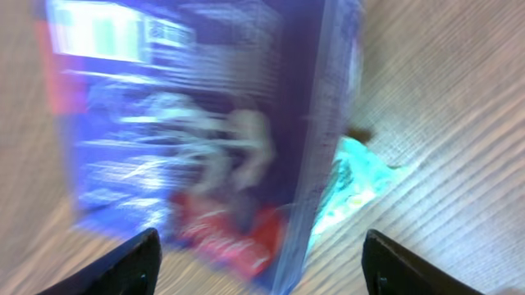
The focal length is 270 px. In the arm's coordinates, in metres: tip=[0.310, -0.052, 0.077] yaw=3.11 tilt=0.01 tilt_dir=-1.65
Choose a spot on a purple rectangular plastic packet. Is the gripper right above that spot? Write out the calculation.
Purple rectangular plastic packet: at (201, 86)
Spot straight below the gripper: (260, 150)
Offset right in the image: about -0.035 m
Offset up in the image: about 0.039 m
Image right, in the arm's axes = (cos(yaw), sin(yaw)) = (cos(3.11), sin(3.11)) = (-1.000, 0.032)
Image up, in the arm's axes = (-sin(yaw), cos(yaw)) = (-0.032, -1.000)
Move = offset right * image right + offset up * image up = -0.035 * (-1.000, 0.032) + 0.039 * (-0.032, -1.000) = (0.034, -0.040) m
New position = tip + move = (0.310, -0.052) + (0.034, -0.040) = (0.344, -0.092) m
Distance to move = sqrt(0.034^2 + (-0.040)^2) = 0.052 m
Lined up (within 0.02 m)? 0.052 >= 0.02, so no
